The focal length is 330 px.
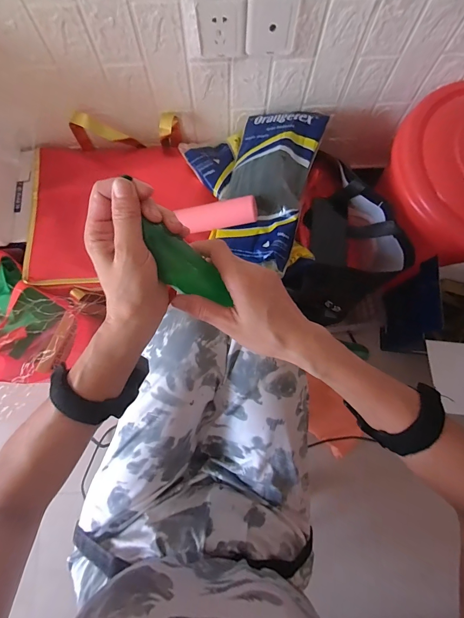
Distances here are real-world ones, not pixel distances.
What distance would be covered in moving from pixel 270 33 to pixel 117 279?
522 mm

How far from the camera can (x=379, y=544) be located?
70.9cm

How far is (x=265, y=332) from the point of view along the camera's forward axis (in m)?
0.291

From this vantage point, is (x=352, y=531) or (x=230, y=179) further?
(x=352, y=531)

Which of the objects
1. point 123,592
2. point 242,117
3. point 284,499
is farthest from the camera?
point 242,117

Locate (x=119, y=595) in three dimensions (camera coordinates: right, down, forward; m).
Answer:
(-0.085, 0.215, 0.247)

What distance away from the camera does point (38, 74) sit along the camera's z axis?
572 millimetres

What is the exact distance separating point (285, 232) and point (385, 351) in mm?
435

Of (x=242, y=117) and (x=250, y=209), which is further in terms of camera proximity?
(x=242, y=117)

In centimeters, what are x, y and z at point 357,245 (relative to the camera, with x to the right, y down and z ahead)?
(28.7, -14.7, 75.4)

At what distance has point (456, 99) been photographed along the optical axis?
23.27 inches

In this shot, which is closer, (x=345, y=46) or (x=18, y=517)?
(x=18, y=517)

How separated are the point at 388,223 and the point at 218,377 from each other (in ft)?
1.417

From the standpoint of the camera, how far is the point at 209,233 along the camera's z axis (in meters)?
0.640

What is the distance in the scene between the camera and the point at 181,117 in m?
0.684

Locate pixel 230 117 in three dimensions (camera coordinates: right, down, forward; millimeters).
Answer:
(-4, -402, 685)

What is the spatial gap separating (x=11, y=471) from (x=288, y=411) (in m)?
0.325

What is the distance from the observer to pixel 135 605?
0.775 ft

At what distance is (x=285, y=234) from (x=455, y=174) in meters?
0.324

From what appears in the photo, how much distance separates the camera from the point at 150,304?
27.7 centimetres

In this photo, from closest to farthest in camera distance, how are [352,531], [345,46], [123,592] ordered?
1. [123,592]
2. [345,46]
3. [352,531]

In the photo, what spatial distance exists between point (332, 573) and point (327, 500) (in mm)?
148

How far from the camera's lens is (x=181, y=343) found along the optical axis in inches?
17.16
